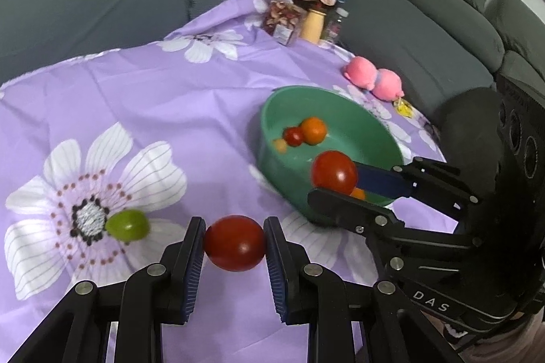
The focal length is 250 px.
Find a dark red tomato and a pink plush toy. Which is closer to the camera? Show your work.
Dark red tomato: pixel (234, 242), depth ~ 10.3 cm
Pink plush toy: pixel (373, 78), depth ~ 56.2 cm
Compare the depths: 10.3 < 56.2
Closer: dark red tomato
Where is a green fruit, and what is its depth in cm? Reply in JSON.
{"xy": [128, 225], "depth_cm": 21.6}
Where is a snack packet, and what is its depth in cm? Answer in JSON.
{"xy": [283, 20], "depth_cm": 58.9}
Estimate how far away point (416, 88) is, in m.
0.601
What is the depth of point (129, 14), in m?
0.460
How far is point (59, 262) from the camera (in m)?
0.186
